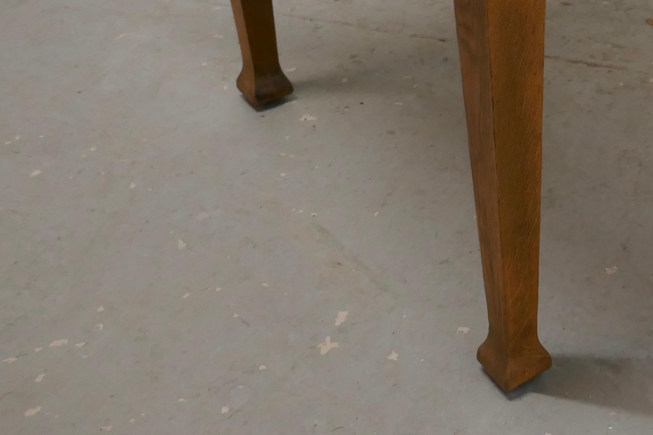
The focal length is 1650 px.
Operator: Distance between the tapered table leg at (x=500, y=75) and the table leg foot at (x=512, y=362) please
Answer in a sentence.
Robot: The direct distance between the tapered table leg at (x=500, y=75) and the table leg foot at (x=512, y=362) works out to 0.44 m.
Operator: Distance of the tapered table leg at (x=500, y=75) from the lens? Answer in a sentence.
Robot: The tapered table leg at (x=500, y=75) has a depth from the camera of 2.01 m.
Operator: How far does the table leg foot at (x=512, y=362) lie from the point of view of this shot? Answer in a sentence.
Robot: In camera coordinates, the table leg foot at (x=512, y=362) has a depth of 2.22 m.
